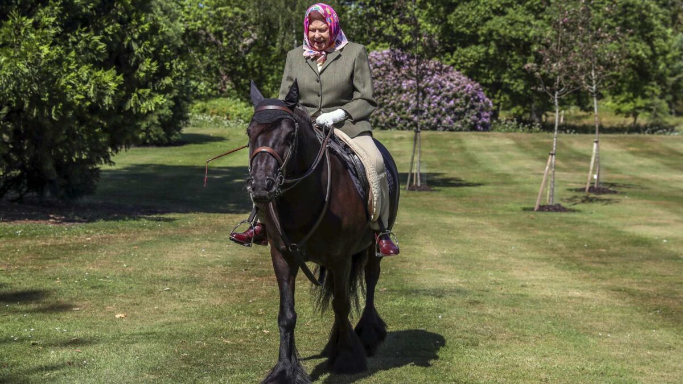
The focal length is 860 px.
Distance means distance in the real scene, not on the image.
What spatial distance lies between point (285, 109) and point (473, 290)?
7869 millimetres

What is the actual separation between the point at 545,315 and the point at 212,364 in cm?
551

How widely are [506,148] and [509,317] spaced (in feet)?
122

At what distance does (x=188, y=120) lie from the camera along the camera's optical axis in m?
52.2

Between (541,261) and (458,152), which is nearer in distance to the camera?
(541,261)

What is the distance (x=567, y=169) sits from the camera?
41812 mm

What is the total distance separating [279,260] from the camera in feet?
25.0

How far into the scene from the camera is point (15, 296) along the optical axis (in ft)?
37.9

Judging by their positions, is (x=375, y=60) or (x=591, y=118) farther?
(x=591, y=118)

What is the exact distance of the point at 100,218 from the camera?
20.4 meters

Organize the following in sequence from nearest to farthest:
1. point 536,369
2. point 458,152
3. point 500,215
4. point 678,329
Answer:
point 536,369
point 678,329
point 500,215
point 458,152

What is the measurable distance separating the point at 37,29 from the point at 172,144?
96.4ft

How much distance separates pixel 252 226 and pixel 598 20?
179 feet

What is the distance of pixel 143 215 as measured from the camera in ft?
71.3

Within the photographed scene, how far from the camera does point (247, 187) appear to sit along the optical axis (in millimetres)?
6297

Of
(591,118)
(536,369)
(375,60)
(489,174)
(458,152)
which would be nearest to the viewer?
(536,369)

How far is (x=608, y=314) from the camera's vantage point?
1241 cm

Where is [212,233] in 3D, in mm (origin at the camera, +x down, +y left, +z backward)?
(927, 2877, -19125)

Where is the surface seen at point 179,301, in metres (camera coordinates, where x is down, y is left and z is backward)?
(1.51, 2.23, -11.74)

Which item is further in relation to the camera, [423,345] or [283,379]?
[423,345]

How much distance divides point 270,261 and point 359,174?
767 centimetres

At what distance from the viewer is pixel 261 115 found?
6691mm

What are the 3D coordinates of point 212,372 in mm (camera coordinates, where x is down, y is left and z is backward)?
(1727, 1234, -8203)
